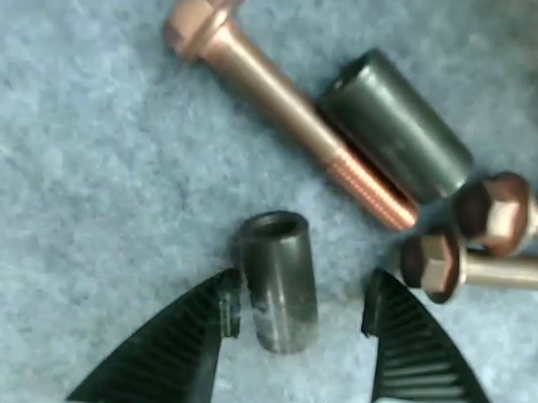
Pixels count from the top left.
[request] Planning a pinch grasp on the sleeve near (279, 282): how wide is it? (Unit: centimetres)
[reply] 1.8
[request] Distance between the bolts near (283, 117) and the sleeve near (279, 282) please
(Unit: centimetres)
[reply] 4.1
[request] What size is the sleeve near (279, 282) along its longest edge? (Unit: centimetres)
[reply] 3.8
